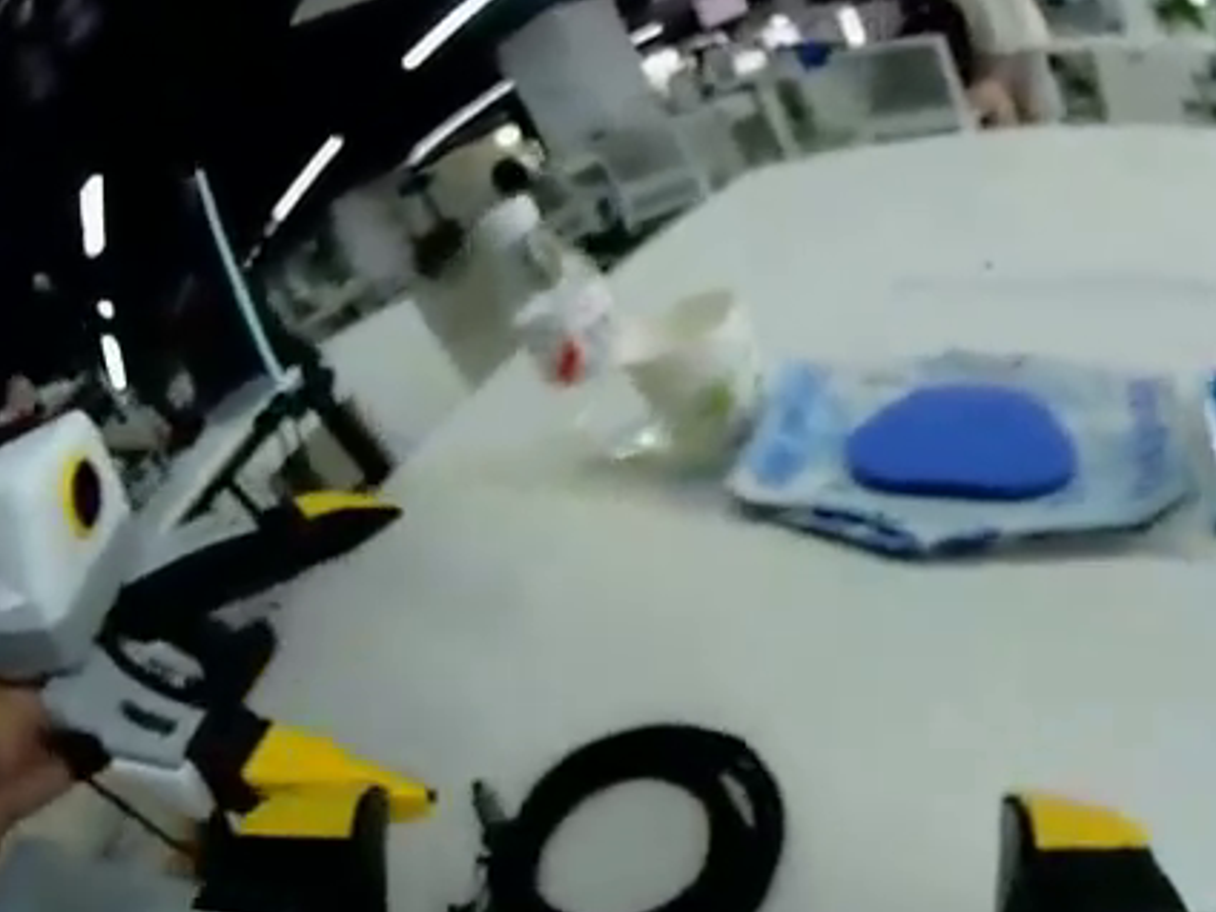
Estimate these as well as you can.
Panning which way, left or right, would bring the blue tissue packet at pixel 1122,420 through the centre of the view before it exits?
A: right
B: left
A
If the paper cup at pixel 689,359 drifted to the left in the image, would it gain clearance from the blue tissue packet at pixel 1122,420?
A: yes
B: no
A
